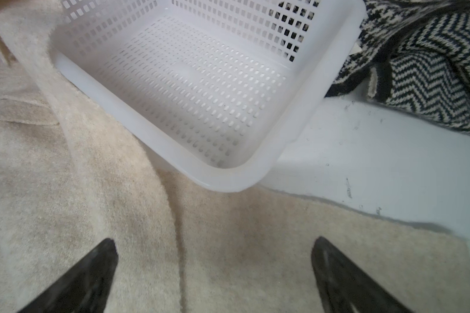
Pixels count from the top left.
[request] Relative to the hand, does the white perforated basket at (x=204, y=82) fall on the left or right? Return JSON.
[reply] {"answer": "left"}
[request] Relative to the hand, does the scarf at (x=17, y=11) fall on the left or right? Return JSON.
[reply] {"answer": "left"}
